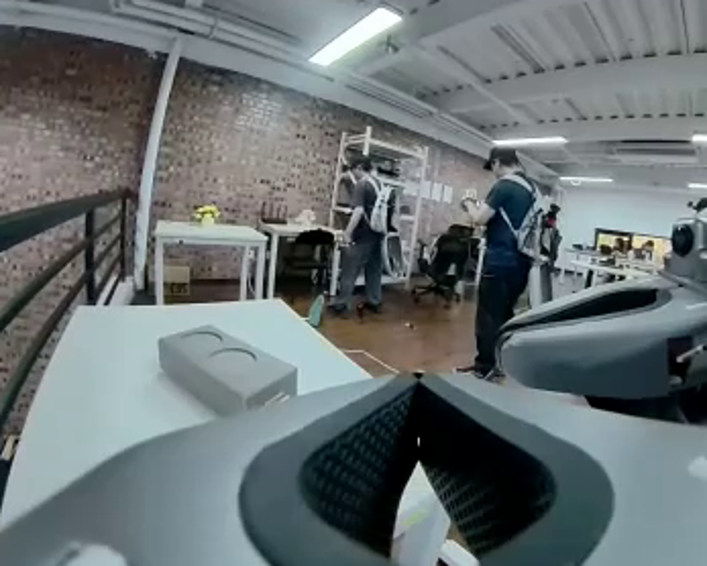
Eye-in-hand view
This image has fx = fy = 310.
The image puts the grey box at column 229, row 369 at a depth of 1.6 ft.
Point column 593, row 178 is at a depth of 13.7 ft.
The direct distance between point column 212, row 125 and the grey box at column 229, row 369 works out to 10.4 ft.
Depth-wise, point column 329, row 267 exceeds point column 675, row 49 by 7.9 ft.
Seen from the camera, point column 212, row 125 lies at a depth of 9.3 ft.
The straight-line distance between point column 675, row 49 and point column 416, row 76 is 10.1 ft.
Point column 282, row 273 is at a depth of 11.8 ft.
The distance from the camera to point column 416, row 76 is 11.3 ft.
